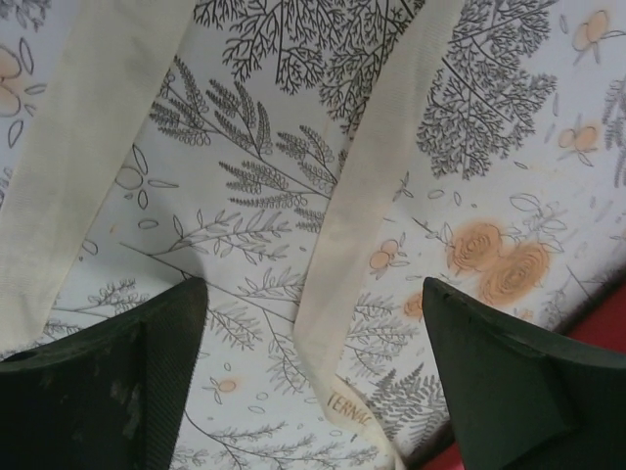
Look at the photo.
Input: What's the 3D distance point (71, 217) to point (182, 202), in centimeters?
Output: about 3.5 cm
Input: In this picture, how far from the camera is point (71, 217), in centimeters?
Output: about 12.4 cm
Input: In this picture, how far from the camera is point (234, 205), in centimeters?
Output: about 13.8 cm
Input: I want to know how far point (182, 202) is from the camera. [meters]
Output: about 0.132 m
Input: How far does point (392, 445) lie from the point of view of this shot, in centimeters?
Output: about 27.7 cm
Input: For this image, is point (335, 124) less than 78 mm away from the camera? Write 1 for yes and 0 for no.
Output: 0
